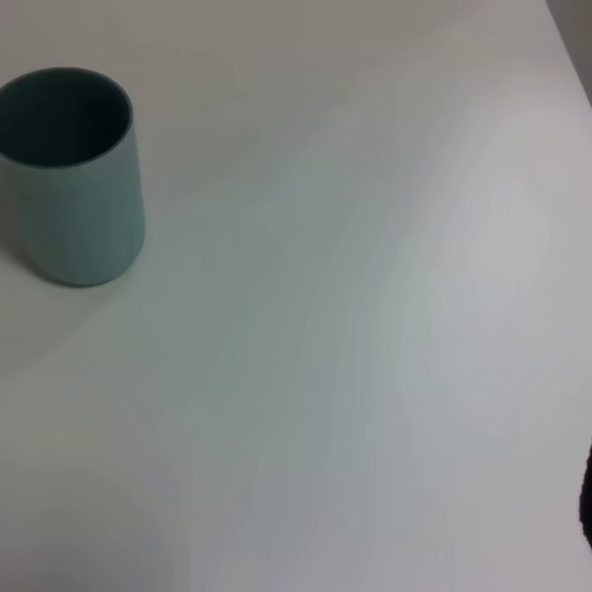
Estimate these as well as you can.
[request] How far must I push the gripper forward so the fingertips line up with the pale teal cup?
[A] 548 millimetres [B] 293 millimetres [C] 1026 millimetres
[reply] [B] 293 millimetres
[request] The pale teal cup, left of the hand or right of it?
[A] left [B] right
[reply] [A] left
